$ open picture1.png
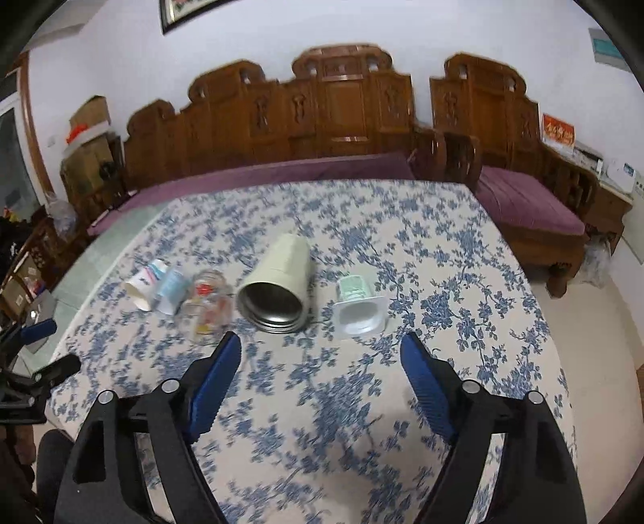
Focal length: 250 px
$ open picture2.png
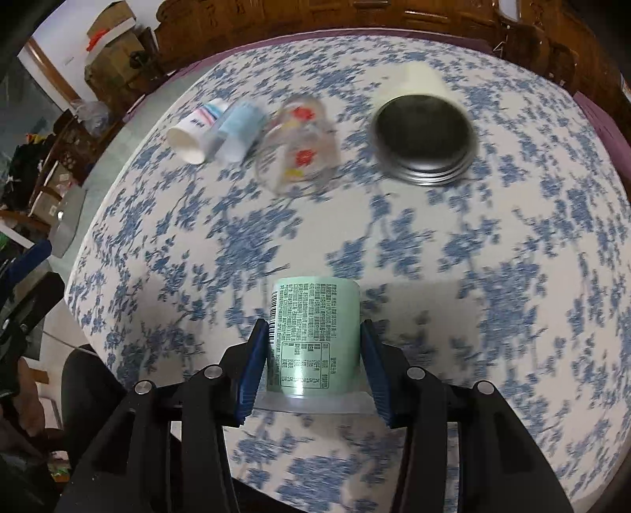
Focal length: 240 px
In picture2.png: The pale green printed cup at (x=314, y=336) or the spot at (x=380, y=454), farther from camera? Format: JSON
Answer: {"result": "spot at (x=380, y=454)"}
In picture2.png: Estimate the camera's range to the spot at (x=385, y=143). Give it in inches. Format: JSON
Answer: {"result_in": 7.2}
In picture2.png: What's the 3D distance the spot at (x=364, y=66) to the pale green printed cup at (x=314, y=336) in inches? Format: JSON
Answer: {"result_in": 16.9}
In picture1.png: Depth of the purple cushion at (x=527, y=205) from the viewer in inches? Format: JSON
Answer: {"result_in": 26.0}
